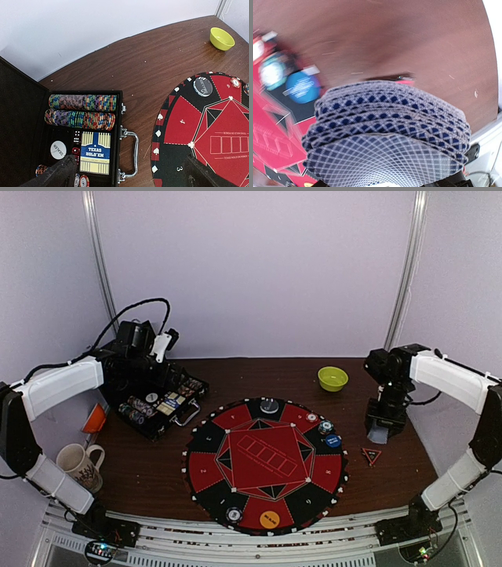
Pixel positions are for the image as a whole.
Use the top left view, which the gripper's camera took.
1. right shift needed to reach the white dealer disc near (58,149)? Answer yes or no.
no
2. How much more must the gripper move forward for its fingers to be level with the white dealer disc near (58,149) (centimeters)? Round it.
About 13 centimeters.
